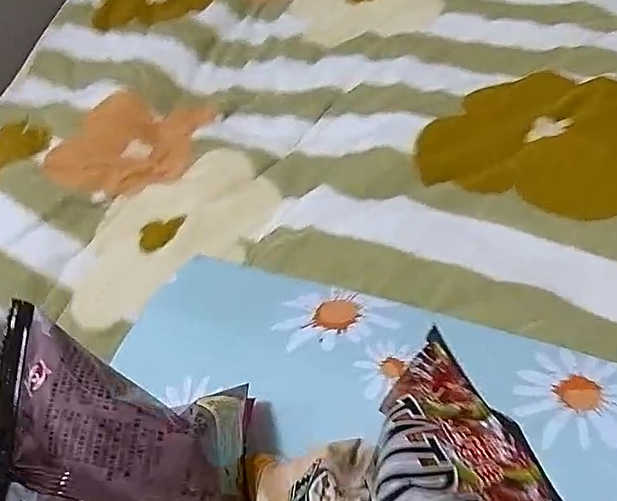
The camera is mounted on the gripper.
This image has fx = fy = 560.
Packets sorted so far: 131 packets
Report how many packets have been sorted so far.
So far, 131 packets have been sorted.
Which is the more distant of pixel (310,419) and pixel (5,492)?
pixel (310,419)
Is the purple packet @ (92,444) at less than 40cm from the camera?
yes
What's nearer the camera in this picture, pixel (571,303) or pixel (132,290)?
pixel (571,303)
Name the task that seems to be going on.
Handling or sorting packaged items
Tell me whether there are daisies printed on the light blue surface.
Yes, the light blue surface has white daisies with orange centres.
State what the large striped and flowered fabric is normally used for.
It is normally used to cover a bed or similar surface.
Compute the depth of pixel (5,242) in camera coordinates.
about 70.5cm
